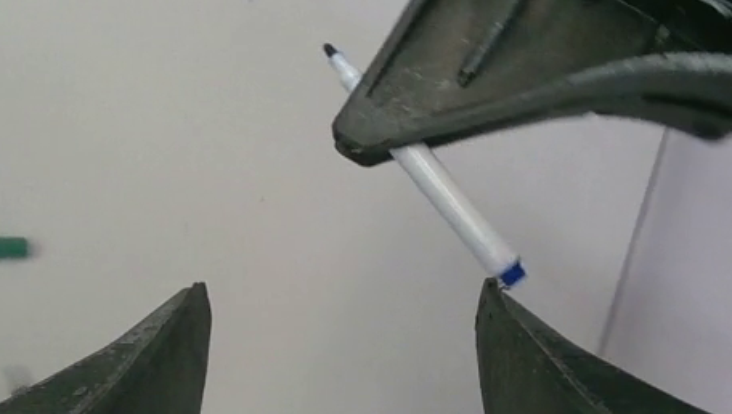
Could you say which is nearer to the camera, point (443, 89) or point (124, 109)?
point (443, 89)

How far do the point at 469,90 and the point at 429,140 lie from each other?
0.017 m

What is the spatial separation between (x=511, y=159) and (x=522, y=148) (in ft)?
0.070

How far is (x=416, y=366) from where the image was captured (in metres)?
0.580

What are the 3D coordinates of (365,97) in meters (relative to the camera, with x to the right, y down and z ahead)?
(0.000, -0.030, 0.194)

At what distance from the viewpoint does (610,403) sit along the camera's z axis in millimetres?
88

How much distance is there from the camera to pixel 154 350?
105mm

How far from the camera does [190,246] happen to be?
0.462 m

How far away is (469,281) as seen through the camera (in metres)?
0.623

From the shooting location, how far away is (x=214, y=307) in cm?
47.0

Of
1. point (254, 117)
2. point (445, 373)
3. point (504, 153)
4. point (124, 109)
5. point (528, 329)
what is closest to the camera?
point (528, 329)

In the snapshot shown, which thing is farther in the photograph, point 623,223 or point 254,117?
point 623,223

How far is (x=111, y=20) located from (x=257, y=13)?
4.26 inches

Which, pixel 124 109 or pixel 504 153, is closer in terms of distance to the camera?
pixel 124 109

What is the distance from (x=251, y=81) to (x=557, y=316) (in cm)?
39.6

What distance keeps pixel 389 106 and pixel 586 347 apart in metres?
0.606

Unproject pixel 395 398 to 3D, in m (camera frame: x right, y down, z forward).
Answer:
(0.024, 0.158, 0.564)

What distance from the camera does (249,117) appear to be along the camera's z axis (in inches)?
19.51

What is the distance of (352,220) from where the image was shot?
0.546m

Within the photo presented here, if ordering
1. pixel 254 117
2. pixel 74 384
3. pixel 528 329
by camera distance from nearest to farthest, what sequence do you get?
pixel 74 384, pixel 528 329, pixel 254 117

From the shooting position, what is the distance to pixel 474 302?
0.626 meters

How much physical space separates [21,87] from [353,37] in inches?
10.05

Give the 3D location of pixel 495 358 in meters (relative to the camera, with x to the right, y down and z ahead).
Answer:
(0.024, 0.028, 0.127)
